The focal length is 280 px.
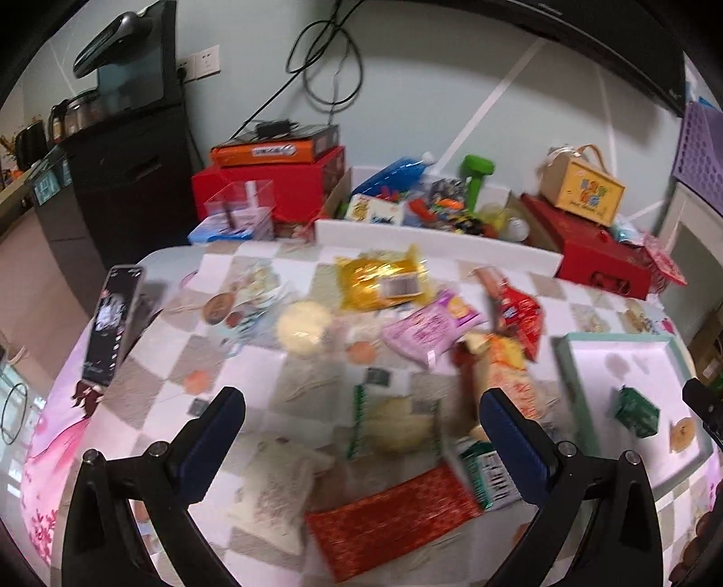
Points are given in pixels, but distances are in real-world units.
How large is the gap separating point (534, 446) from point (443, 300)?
0.745 ft

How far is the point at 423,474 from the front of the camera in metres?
0.184

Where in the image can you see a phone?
[110, 324]

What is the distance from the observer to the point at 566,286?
1.153ft

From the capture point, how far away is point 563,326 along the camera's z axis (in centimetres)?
30.2

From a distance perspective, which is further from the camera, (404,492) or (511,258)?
(511,258)

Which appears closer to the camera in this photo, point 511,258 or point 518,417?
point 518,417

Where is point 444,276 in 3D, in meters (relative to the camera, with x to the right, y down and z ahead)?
(0.110, -0.044, 0.347)

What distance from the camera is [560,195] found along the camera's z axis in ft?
1.538

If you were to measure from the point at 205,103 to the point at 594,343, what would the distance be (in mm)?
962

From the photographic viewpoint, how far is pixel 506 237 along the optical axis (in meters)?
0.457

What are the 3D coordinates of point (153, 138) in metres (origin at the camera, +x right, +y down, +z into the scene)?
(-0.404, -0.338, 0.351)

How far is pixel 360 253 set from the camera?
0.366 m

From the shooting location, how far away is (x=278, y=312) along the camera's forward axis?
310 mm

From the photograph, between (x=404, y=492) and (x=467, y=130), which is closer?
(x=404, y=492)

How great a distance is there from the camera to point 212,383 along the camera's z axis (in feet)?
0.792

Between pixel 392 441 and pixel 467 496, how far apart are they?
77 mm

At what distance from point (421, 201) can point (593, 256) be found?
1.243ft
